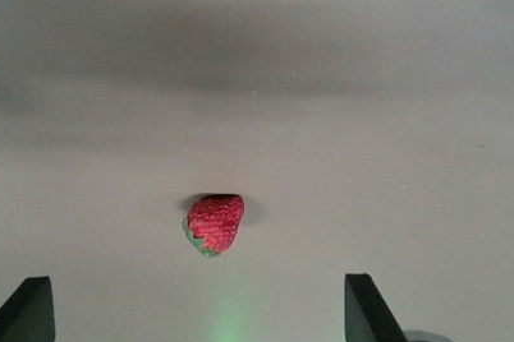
Distance from the jaw tips to the small red strawberry at pixel (x=212, y=218) along the approach axis (cm)? Answer in JSON. -> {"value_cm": 11.7}
In the left-right direction, how far is the small red strawberry at pixel (x=212, y=218) from the fingers (cm)? Answer in JSON. Count right as positive. -> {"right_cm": 0.1}
